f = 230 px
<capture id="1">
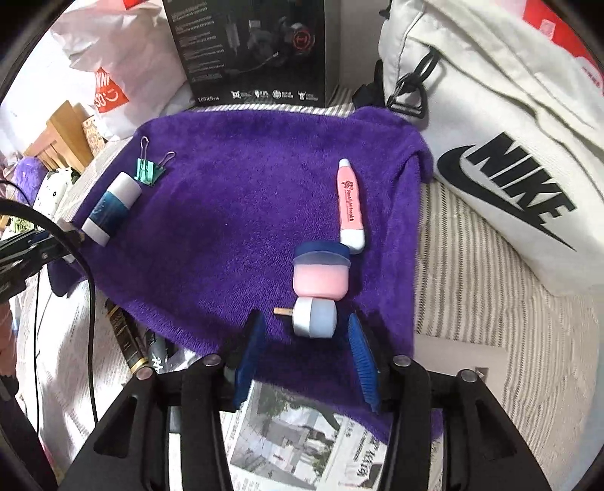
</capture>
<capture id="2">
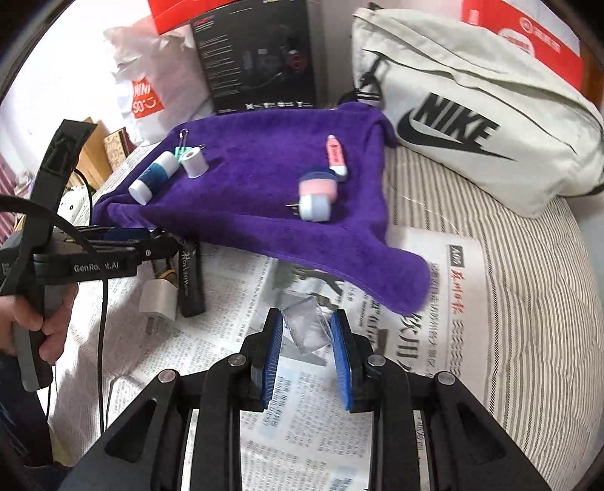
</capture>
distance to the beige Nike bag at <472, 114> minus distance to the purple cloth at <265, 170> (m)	-0.096
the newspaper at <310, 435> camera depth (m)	0.109
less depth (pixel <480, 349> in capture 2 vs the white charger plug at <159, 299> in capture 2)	pixel <480, 349> in capture 2
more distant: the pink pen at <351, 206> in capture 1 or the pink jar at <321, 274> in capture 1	pink pen
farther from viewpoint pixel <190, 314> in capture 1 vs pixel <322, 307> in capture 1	pixel <190, 314> in capture 1
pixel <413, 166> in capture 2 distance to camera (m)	0.240
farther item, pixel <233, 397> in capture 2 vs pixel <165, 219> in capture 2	pixel <165, 219> in capture 2
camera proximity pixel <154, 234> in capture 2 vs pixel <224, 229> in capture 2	pixel <224, 229> in capture 2
